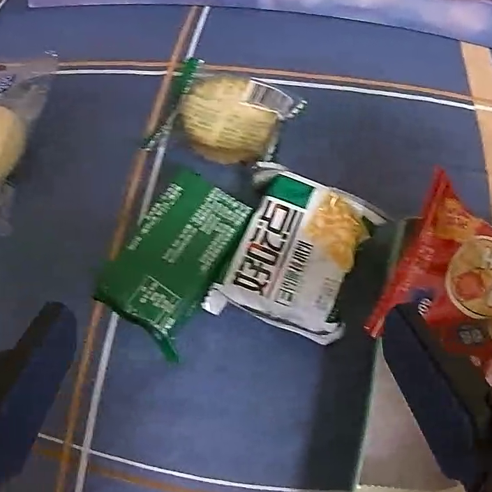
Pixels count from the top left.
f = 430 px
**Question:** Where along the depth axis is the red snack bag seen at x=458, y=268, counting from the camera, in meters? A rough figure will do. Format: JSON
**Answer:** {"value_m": 0.15}

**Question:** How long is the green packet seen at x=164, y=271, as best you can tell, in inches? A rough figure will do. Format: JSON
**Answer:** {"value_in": 3}

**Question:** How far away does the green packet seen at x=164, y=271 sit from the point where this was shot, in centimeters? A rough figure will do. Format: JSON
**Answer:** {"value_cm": 18}

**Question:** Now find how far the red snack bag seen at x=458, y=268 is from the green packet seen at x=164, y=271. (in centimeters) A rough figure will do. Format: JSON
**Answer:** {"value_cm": 12}

